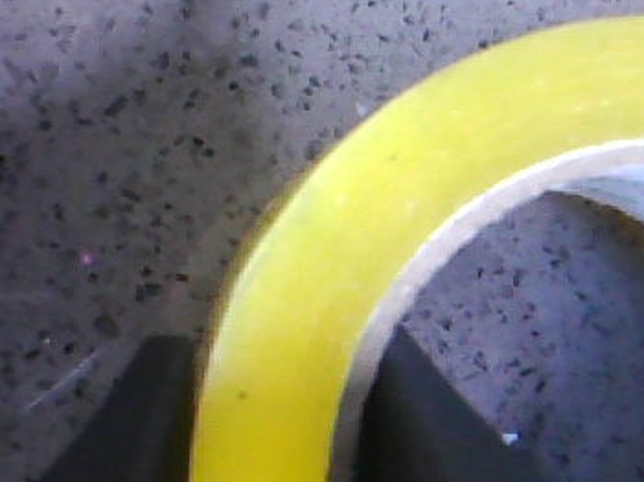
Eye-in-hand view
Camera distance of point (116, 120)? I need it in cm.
14.6 centimetres

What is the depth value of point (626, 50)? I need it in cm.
9.7 centimetres

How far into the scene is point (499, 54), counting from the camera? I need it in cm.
9.6 centimetres

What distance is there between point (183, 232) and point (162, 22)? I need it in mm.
35 millimetres

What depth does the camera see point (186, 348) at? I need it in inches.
4.2 inches

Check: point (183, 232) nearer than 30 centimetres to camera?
Yes

